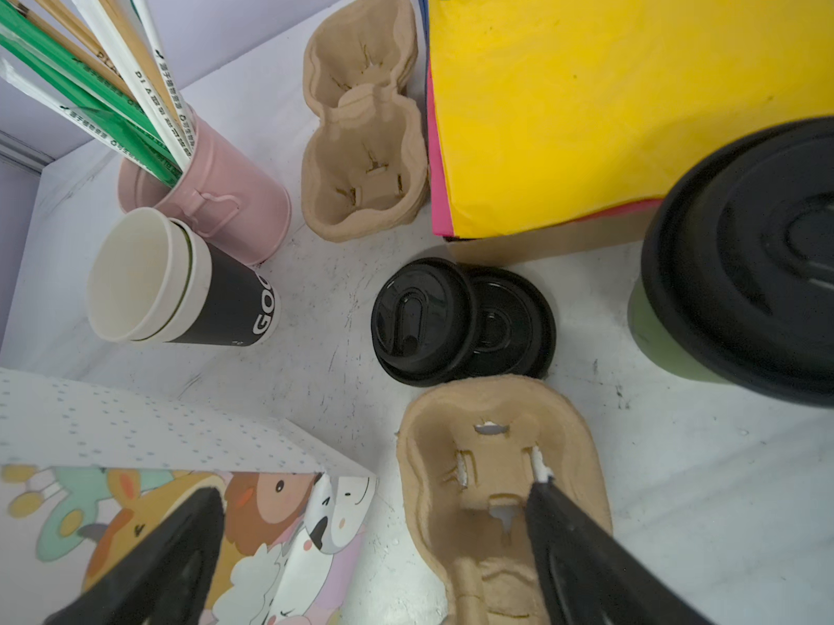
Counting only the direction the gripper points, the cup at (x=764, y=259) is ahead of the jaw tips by 1.6 inches.
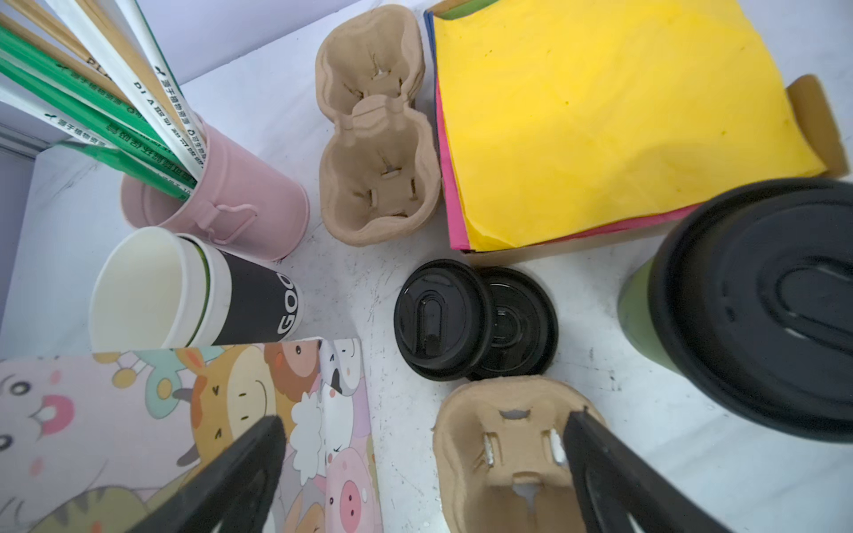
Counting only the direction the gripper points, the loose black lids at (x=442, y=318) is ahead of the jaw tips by 4.8 inches.
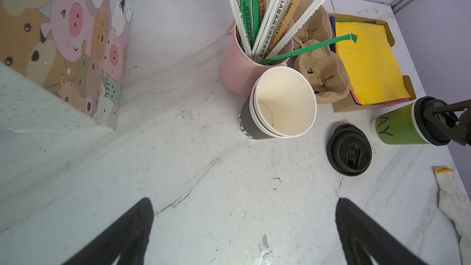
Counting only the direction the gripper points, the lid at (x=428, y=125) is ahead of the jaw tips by 8.6 inches.
